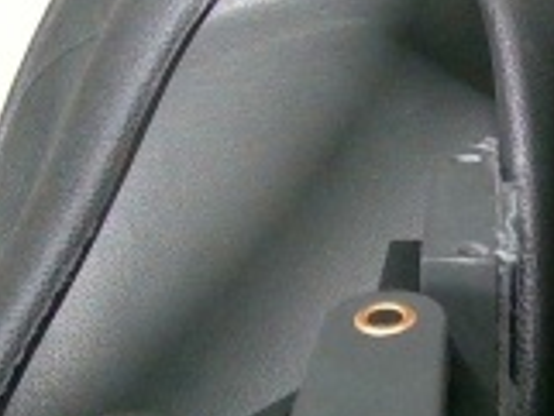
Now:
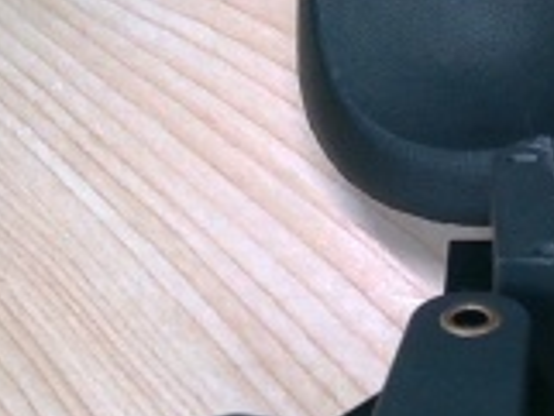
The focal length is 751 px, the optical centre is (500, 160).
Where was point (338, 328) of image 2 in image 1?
hidden
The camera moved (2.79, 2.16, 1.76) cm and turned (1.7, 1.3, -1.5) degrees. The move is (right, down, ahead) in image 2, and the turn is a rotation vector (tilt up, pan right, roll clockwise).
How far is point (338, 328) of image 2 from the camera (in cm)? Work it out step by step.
Same point in image 1: hidden, so can't triangulate
Estimated depth: about 13.5 cm
